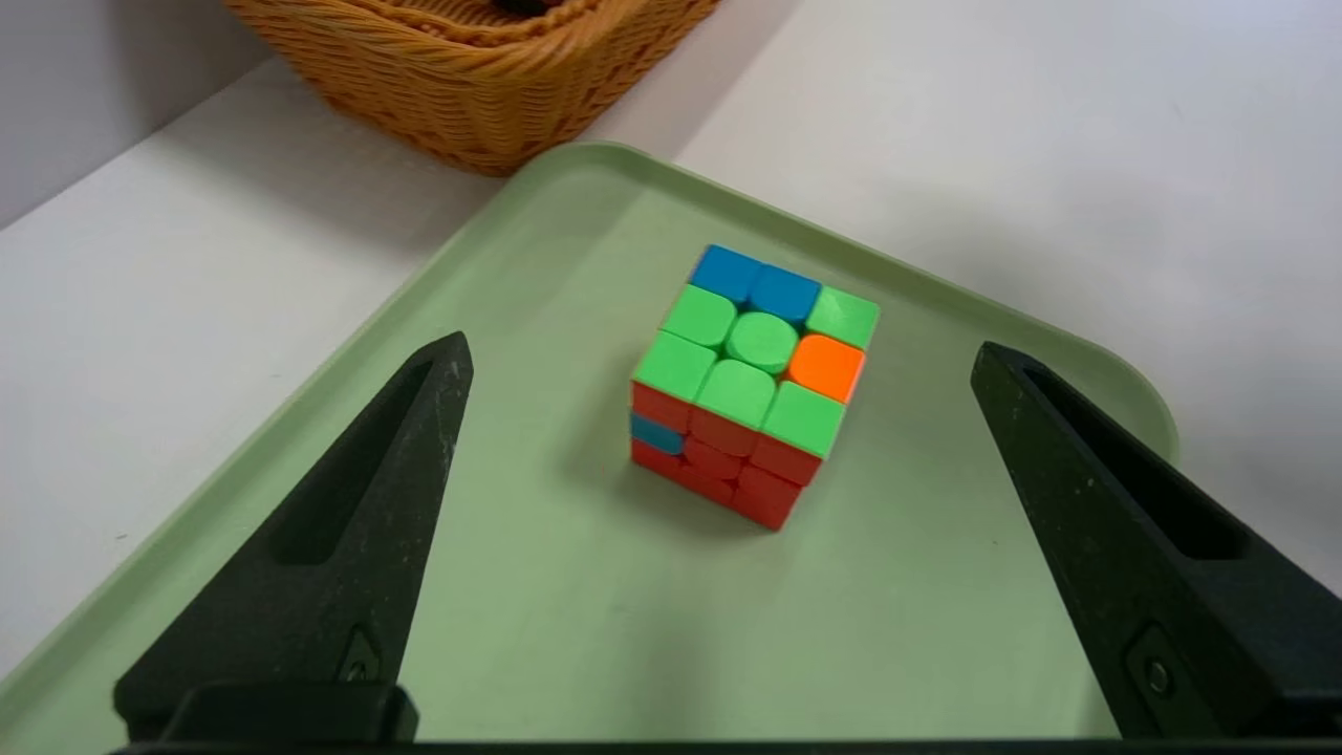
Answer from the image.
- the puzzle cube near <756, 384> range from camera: 18.1 centimetres
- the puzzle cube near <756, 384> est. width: 5.5 centimetres
